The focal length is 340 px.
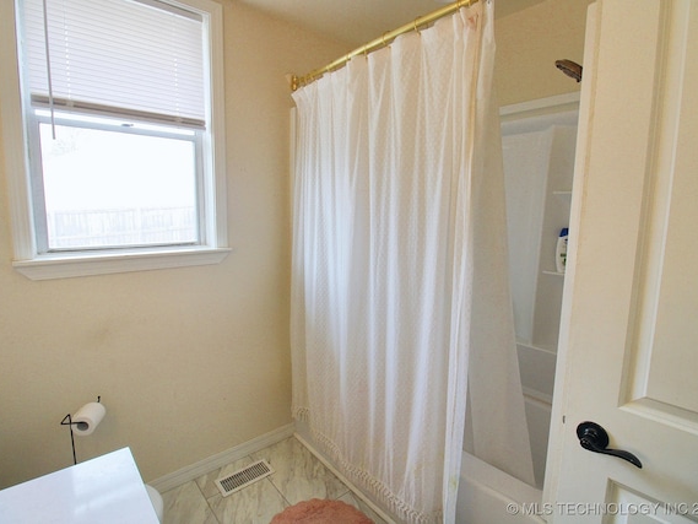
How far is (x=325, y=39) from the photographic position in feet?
6.72

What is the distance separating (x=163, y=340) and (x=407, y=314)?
1226mm

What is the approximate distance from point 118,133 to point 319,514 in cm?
202

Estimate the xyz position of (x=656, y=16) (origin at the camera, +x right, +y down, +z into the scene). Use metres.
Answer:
(0.64, -0.51, 0.72)

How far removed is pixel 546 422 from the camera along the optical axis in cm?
186

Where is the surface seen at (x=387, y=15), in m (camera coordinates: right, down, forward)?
(0.20, -1.32, 1.80)

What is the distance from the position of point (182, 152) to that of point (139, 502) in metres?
1.53

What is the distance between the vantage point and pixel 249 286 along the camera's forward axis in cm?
193

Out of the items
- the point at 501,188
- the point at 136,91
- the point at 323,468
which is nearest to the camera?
the point at 501,188

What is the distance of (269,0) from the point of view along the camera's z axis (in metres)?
1.67

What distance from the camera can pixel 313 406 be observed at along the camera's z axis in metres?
1.90

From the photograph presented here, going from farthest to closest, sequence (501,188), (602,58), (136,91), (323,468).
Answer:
(323,468), (136,91), (501,188), (602,58)

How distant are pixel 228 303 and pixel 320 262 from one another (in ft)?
1.91

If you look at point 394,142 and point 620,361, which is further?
point 394,142

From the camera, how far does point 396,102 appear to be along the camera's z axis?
4.31 ft

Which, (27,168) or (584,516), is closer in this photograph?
(584,516)

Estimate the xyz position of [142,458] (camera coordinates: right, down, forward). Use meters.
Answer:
(-1.04, 0.99, 1.65)

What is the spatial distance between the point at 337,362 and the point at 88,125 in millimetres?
1592

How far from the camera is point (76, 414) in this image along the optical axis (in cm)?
134

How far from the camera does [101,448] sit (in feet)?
5.04

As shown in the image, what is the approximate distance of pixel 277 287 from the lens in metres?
2.05

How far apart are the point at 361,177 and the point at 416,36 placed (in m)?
0.55
